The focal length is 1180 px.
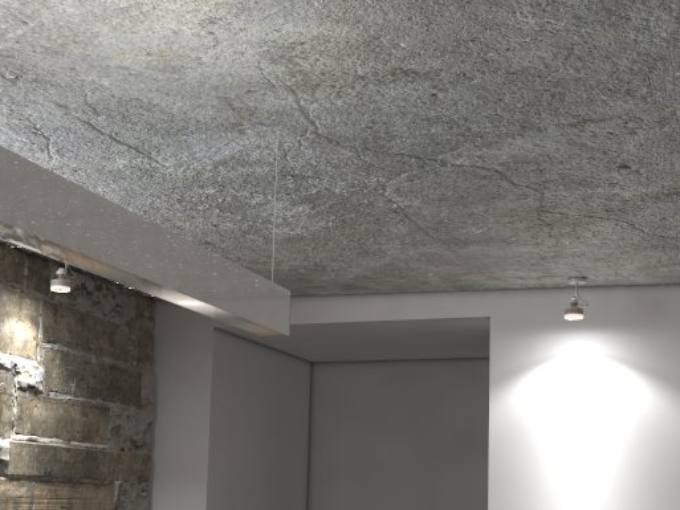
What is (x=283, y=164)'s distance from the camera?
10.8ft

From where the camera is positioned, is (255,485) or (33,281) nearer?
(33,281)

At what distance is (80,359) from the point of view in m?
4.83

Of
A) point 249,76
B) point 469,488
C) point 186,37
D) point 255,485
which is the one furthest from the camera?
point 469,488

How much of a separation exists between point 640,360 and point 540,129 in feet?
7.06

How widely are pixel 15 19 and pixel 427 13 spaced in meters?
0.81

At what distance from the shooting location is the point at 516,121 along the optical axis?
2876 millimetres

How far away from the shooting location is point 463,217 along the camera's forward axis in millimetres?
3835

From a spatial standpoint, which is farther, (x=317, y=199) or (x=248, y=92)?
(x=317, y=199)

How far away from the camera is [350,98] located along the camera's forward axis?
2.74 meters

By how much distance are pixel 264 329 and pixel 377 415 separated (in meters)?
3.86

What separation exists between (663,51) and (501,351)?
2698mm

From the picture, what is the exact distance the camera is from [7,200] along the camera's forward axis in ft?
5.75

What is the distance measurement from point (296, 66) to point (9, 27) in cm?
60

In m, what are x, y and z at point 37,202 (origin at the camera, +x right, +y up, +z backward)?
(-0.47, 0.08, -1.83)

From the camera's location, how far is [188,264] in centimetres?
234

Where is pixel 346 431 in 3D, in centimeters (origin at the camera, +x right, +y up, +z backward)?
(4, -99, -656)

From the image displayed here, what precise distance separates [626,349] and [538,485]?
0.66 metres

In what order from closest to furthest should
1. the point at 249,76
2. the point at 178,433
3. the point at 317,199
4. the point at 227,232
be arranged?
the point at 249,76, the point at 317,199, the point at 227,232, the point at 178,433

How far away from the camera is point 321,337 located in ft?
18.8

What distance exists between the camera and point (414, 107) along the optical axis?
2.79 metres

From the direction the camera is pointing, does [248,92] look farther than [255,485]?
No

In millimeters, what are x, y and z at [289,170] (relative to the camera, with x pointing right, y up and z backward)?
(-143, 237, -3334)
